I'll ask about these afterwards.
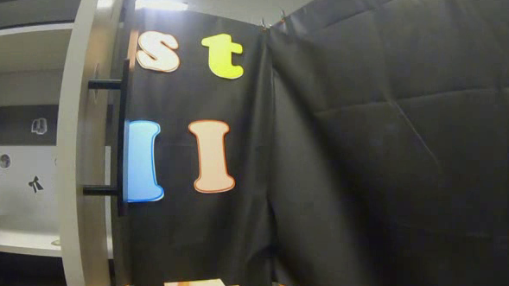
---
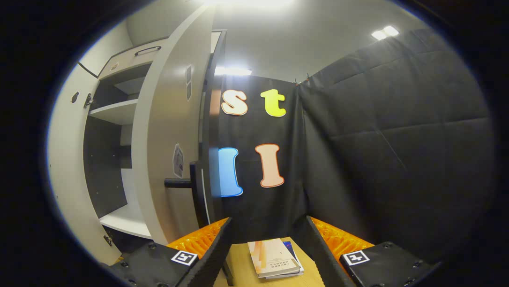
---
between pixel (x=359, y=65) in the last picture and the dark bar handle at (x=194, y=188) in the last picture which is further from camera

pixel (x=359, y=65) in the last picture

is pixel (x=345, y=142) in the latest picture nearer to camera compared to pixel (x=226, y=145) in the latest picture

yes

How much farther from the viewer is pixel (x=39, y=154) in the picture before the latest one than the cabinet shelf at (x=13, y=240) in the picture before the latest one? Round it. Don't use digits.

eight inches

